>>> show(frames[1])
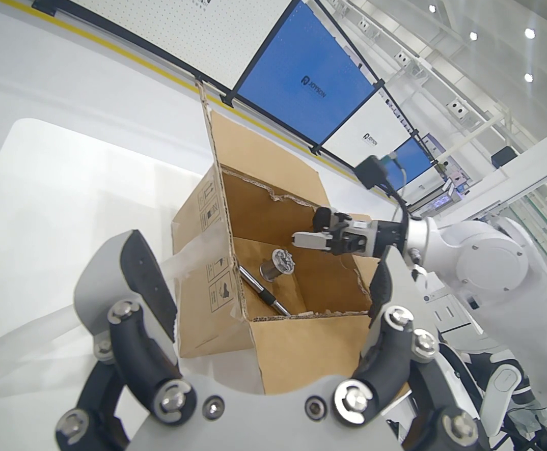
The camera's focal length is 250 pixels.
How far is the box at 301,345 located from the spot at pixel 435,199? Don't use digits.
five hundred eighty-nine centimetres
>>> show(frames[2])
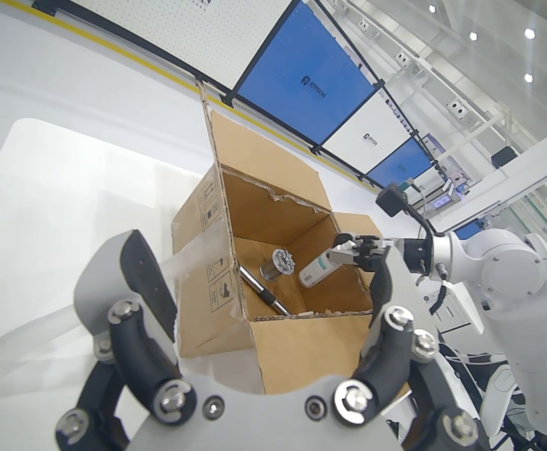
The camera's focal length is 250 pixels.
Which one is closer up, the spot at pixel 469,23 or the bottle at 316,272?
the bottle at 316,272
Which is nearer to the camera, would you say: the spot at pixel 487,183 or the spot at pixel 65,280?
the spot at pixel 65,280
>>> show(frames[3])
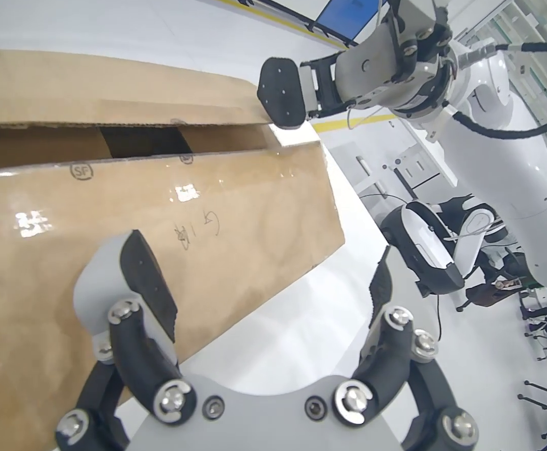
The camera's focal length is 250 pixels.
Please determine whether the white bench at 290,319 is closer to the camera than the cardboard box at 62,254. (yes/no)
no
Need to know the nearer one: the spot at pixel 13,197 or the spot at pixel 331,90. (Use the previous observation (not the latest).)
the spot at pixel 13,197
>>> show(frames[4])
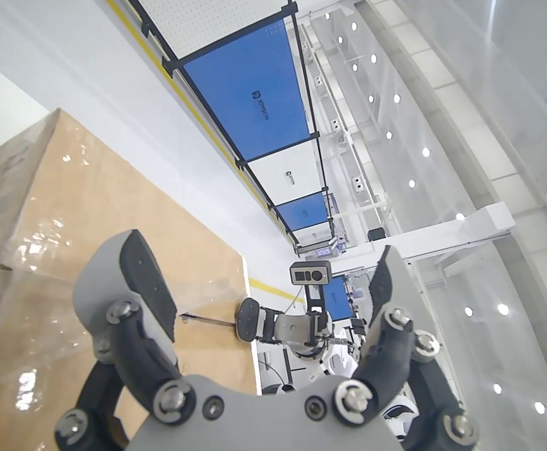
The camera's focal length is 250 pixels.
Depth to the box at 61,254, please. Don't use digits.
thirteen centimetres
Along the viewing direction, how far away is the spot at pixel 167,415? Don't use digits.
five centimetres
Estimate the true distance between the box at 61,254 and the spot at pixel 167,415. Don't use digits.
twelve centimetres
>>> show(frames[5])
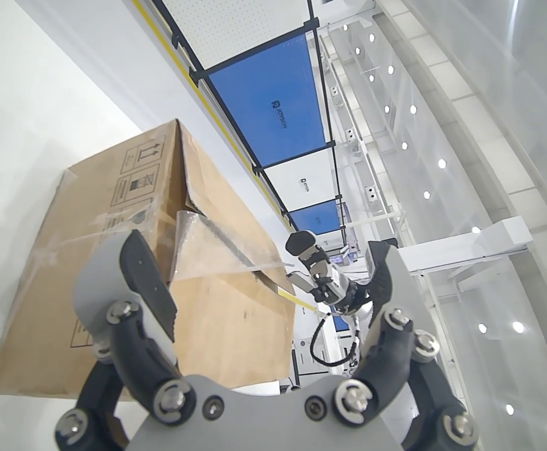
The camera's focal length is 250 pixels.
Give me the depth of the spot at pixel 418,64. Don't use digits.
five hundred fifty-one centimetres
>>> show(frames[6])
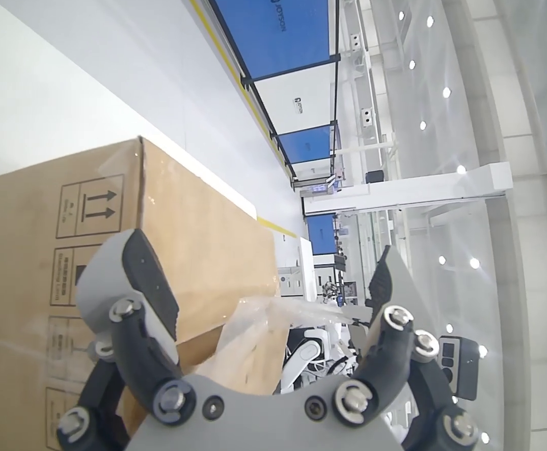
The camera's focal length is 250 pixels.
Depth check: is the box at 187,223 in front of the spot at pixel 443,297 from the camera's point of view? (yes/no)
yes
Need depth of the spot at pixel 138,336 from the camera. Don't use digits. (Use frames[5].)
seven centimetres
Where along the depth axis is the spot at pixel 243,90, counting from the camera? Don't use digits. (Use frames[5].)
two hundred thirty-nine centimetres
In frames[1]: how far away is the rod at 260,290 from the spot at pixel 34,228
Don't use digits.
thirty-six centimetres
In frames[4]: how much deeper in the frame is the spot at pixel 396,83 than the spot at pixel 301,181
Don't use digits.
one hundred ninety-five centimetres
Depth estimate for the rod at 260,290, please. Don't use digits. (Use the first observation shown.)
forty-six centimetres
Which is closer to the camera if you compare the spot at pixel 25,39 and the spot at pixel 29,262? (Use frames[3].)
the spot at pixel 29,262
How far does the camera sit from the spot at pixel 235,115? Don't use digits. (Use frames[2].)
two hundred thirty-nine centimetres
